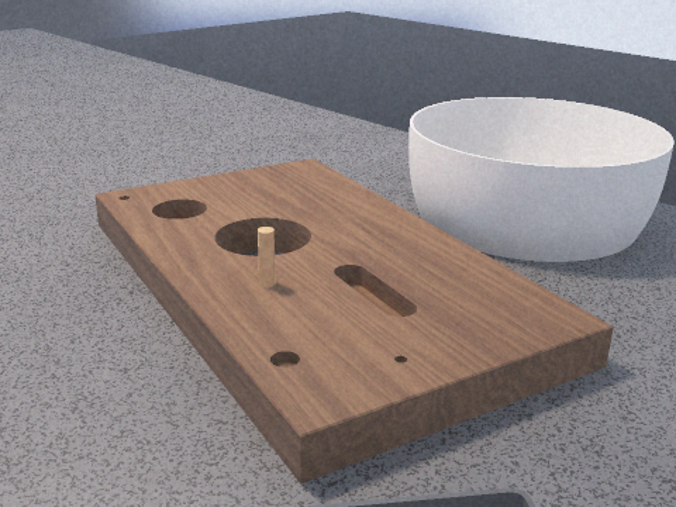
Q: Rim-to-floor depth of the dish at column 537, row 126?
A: About 0.042 metres
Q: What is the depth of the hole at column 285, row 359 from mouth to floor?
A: About 0.004 metres
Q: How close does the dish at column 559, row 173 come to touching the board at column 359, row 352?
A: About 0.014 metres
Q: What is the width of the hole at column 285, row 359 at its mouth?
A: About 0.009 metres
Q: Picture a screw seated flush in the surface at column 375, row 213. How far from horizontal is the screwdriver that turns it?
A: About 90 deg
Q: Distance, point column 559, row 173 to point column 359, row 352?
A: About 0.133 metres
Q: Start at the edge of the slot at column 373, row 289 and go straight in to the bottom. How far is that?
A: About 0.008 metres
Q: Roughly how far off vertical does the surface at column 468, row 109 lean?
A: About 1 deg
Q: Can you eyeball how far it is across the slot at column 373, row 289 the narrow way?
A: About 0.013 metres
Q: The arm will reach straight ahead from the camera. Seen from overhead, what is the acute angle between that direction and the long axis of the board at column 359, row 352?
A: About 31 deg
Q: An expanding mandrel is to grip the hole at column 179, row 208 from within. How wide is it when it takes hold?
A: About 0.025 metres
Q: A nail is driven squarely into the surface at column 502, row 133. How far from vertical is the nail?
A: About 84 deg
